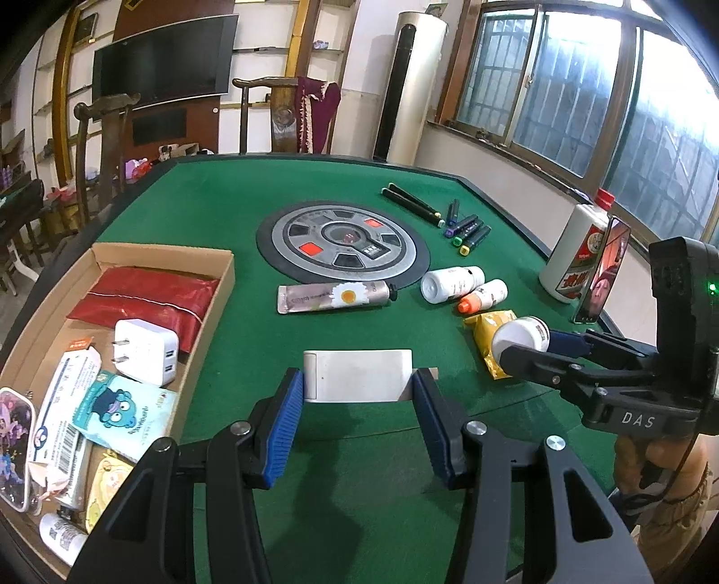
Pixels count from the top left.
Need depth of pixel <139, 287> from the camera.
approximately 19.1 cm
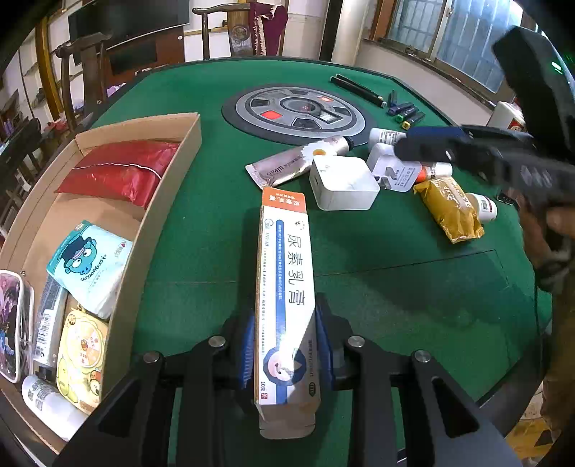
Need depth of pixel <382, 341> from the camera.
approximately 12.2 cm
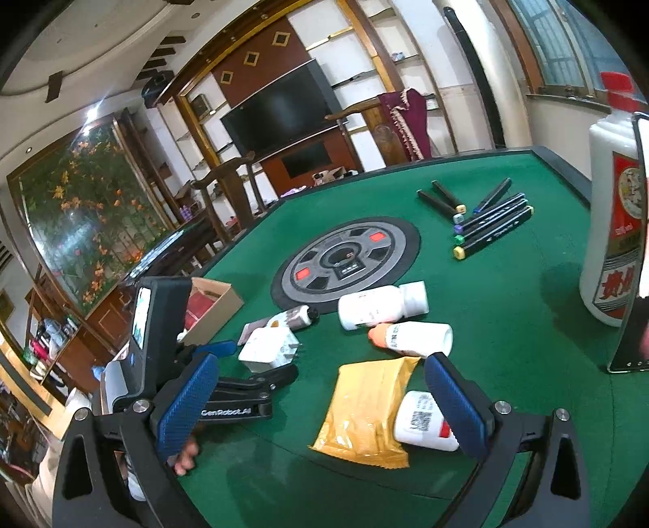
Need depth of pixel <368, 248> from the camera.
approximately 35.1 cm
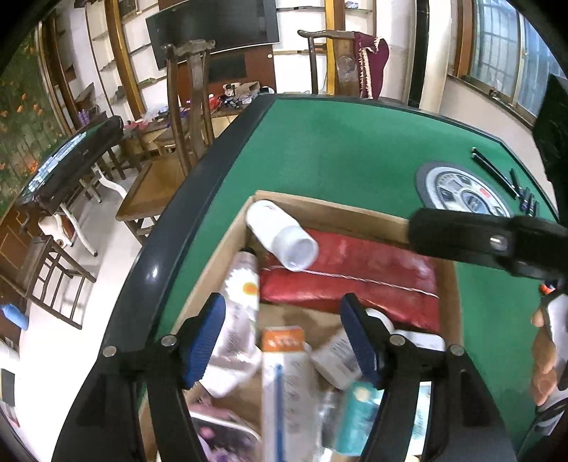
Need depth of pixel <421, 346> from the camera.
approximately 12.0 cm
